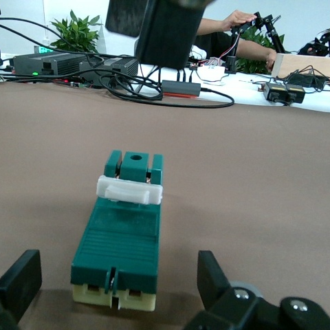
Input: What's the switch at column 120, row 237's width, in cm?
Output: 4.3 cm
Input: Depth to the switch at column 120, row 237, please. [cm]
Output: 14.9 cm
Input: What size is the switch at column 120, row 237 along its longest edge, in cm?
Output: 9.8 cm
